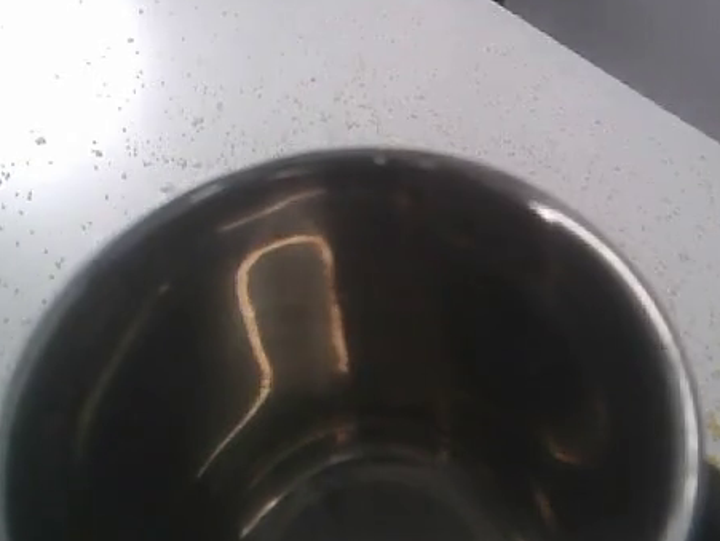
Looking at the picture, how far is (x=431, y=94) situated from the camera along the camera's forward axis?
0.55 meters

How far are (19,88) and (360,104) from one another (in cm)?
22.9

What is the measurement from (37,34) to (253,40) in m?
0.16

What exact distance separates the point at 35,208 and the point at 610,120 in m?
0.37

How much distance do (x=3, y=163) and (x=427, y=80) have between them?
28.5cm

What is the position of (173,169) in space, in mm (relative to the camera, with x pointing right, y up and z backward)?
(-113, 61, -477)

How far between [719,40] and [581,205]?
0.68 m

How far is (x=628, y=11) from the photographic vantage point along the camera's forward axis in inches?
43.10

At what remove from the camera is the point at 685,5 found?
3.353ft

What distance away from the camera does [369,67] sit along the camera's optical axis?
0.57m

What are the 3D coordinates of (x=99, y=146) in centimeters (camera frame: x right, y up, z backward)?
(-16.2, 7.8, -49.2)

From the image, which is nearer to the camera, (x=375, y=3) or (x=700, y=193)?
(x=700, y=193)

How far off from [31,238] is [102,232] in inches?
1.46

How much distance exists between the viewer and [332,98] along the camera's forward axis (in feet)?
1.77

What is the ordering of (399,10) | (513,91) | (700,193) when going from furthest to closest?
(399,10) → (513,91) → (700,193)

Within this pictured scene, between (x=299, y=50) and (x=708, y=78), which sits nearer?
(x=299, y=50)

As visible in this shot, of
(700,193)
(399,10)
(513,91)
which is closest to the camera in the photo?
(700,193)

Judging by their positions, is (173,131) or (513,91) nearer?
(173,131)

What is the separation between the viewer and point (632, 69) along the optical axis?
1.13 metres

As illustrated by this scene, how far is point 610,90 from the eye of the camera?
0.56 m

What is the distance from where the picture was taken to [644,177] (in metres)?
0.49

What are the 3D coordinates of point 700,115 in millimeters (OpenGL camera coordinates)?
(468, 213, -1078)

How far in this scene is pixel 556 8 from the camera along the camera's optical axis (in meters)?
1.20
